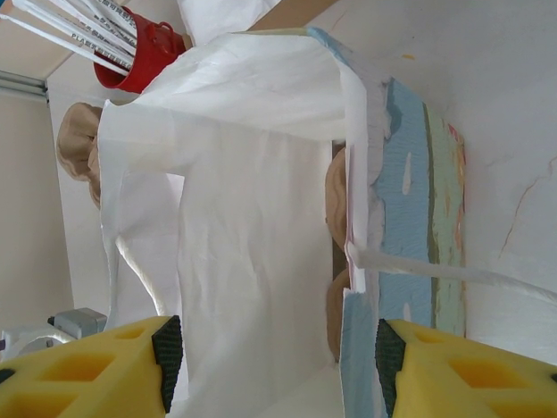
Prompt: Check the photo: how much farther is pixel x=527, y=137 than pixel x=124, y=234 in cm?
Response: 10.7

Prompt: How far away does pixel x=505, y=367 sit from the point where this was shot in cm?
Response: 6.7

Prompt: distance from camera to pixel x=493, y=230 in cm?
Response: 30.1

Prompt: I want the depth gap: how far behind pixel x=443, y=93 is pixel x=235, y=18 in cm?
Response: 7.7

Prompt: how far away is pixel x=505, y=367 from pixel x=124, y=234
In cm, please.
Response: 16.7

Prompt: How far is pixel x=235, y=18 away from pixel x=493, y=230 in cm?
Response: 34.5

